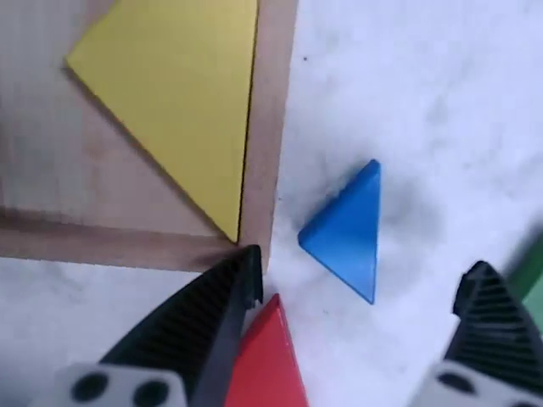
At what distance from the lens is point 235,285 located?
10.3cm

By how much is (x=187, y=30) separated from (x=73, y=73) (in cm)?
3.6

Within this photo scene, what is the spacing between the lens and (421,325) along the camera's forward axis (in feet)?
0.45

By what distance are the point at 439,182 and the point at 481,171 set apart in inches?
0.51

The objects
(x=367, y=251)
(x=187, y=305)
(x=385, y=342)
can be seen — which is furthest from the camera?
(x=385, y=342)

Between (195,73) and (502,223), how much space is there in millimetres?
104

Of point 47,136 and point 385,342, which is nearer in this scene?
point 47,136

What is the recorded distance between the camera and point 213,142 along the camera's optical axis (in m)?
0.10

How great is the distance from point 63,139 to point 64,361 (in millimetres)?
83

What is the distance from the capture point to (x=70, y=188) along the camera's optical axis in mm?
116

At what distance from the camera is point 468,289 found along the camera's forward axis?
0.10 metres

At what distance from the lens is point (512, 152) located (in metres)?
0.12

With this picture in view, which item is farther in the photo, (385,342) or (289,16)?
(385,342)

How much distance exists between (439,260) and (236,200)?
2.79 inches

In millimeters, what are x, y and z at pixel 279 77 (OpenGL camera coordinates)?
(-1, 34, -104)

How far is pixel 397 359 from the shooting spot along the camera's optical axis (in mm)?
142

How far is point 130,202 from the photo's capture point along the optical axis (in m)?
0.12

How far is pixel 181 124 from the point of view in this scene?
0.10 meters

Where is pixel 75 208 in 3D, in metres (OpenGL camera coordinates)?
(-0.064, -0.001, -0.119)

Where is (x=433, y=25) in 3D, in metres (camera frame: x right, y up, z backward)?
(0.041, 0.048, -0.103)

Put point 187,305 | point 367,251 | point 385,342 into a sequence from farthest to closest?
point 385,342
point 367,251
point 187,305

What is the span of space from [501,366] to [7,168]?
0.455ft
